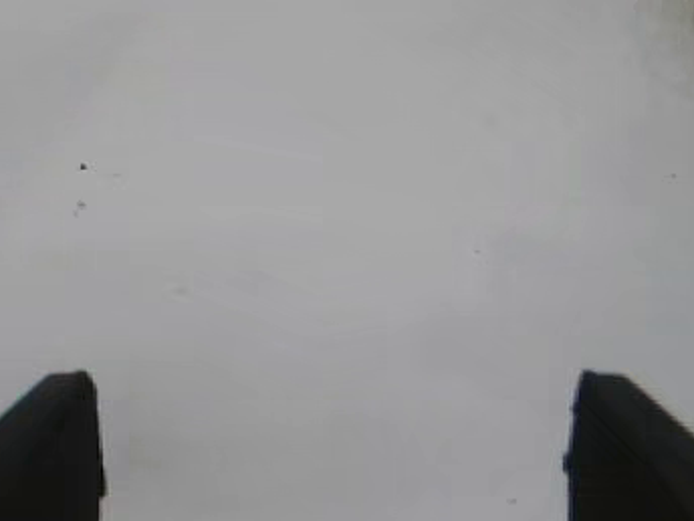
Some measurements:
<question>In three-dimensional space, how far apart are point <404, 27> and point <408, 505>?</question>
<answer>22 cm</answer>
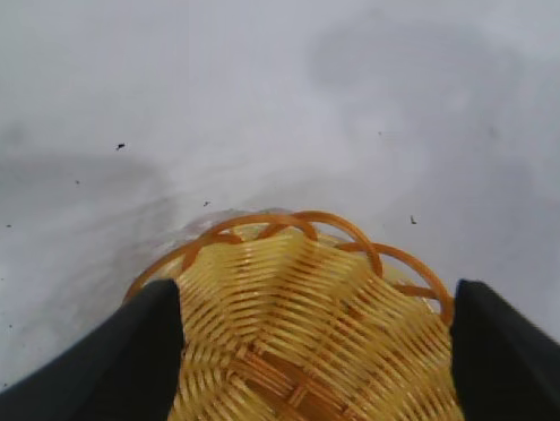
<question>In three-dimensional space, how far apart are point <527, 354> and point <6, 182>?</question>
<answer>19 cm</answer>
